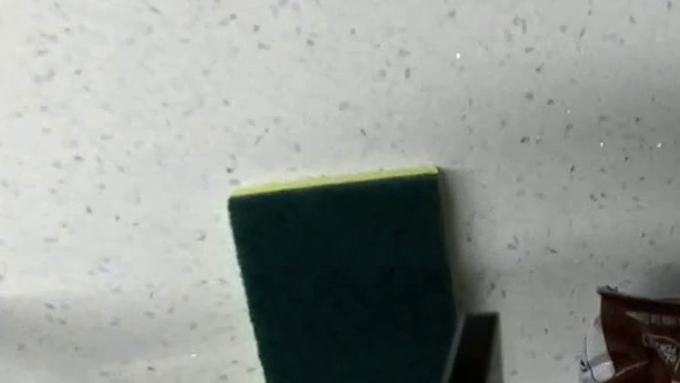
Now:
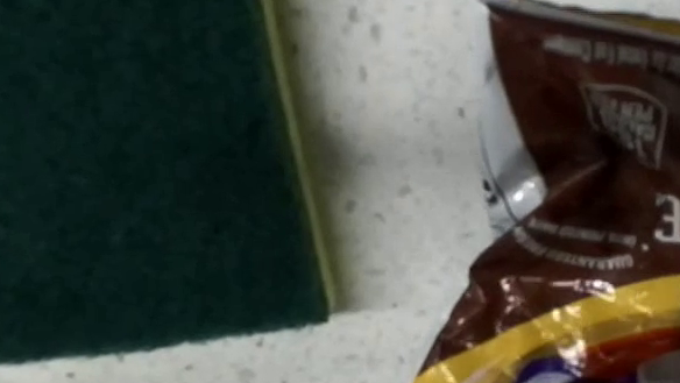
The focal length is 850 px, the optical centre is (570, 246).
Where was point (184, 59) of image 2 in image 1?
[416, 321]
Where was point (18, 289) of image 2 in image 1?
out of view
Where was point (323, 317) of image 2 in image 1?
out of view
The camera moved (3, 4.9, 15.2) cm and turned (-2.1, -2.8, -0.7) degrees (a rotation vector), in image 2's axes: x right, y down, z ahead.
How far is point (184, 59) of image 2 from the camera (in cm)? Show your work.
Match in image 1: (416, 321)
Lens distortion: small
With the camera's turn undone = (416, 321) rotated by (2.1, 2.8, 0.7) degrees = (458, 288)
Shift in x = 458 − 184 = 274 px
Pixels from centre = 458 − 570 = -112 px
Depth = (focal length × move right − pixels from centre × move ahead) ÷ shift = (850 × 3 − (-112) × 15.2) ÷ 274 = (2550 − (-1702.4)) ÷ 274 = 4252.4 ÷ 274 = 15.5 cm
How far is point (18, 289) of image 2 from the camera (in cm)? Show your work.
Match in image 1: out of view, so can't triangulate
Depth by eye ≈ 16.6 cm
